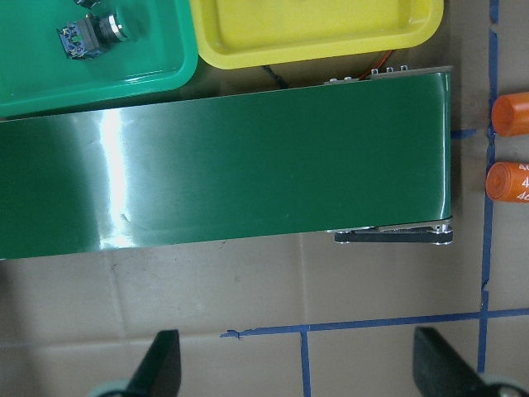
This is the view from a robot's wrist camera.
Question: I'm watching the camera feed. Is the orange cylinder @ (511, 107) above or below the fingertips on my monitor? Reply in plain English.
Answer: In the shot, the orange cylinder @ (511, 107) is above the fingertips.

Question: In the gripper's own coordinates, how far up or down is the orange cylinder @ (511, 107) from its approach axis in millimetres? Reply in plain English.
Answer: Shift 133 mm up to line up.

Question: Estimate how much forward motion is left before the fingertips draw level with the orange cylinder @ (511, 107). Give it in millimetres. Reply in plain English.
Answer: Roughly 266 mm.

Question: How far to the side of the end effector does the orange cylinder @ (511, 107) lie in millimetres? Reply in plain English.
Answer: Best guess: 254 mm right.

